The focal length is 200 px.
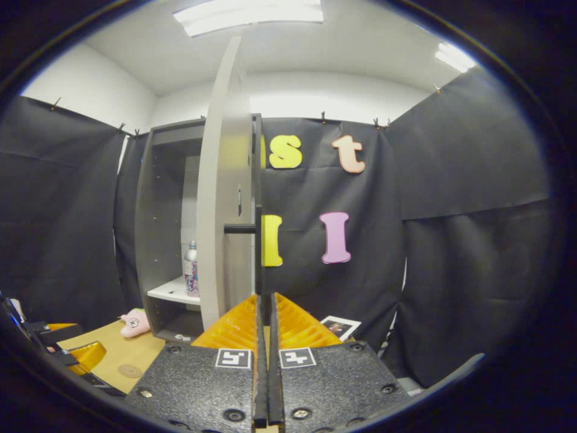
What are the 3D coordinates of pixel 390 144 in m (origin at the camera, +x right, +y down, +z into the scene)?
(0.637, -0.489, 0.984)

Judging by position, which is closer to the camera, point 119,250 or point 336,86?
point 119,250

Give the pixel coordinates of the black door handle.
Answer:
(258,240)

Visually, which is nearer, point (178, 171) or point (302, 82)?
point (178, 171)

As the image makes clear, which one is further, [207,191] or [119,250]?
[119,250]

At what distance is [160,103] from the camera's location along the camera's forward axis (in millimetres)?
1365

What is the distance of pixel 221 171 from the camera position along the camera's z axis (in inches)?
5.52

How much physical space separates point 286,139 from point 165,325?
1.21m

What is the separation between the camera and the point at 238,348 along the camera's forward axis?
70mm

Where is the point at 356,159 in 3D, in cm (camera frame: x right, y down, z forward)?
(39.4, -36.5, 101.8)

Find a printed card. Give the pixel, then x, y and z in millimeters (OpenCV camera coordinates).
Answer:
(339, 328), at (233, 526, 671)

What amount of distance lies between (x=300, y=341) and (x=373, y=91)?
1699 mm

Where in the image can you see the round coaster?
(130, 371)

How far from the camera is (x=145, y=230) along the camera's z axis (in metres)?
0.46

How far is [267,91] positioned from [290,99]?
20.1 centimetres

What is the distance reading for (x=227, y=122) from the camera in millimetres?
153

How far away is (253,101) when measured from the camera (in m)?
1.11

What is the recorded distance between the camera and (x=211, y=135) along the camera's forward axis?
5.05 inches

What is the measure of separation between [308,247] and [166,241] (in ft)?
2.21

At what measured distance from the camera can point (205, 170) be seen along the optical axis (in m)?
0.12
